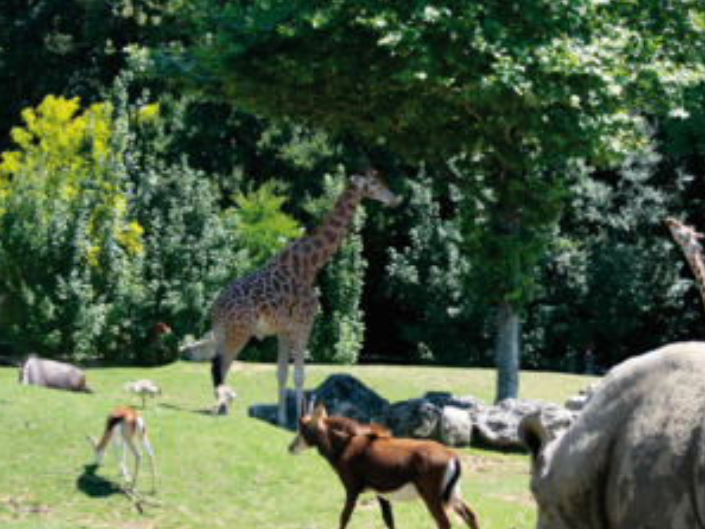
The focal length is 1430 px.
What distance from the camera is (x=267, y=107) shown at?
3025 centimetres

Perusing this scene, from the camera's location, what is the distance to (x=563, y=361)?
4700 centimetres

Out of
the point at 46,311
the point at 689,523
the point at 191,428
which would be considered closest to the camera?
the point at 689,523

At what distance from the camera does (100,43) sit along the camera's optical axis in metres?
52.8

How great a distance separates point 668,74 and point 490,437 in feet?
26.2

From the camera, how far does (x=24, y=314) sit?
36.9 metres

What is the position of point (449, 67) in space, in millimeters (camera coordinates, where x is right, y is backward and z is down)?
(1852, -27132, -3742)

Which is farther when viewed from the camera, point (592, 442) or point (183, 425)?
point (183, 425)

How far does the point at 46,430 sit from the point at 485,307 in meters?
25.8

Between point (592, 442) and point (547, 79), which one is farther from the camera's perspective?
point (547, 79)

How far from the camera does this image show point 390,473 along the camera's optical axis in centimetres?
1647

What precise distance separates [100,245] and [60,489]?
19.4 m

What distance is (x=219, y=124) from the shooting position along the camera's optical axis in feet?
165

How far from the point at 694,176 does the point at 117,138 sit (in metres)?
19.8

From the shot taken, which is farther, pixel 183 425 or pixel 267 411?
pixel 267 411

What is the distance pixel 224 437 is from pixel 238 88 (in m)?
9.57

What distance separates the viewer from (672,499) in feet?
32.3

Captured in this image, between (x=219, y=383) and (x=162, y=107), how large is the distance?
84.3 ft

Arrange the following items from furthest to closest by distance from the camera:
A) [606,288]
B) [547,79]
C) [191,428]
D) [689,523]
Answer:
[606,288] → [547,79] → [191,428] → [689,523]

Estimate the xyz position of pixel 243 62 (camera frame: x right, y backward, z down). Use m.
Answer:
(-2.17, -29.12, -4.05)

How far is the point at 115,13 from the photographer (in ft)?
170

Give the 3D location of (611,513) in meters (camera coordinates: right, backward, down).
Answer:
(1.90, -10.33, 1.84)

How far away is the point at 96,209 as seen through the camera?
3935 centimetres
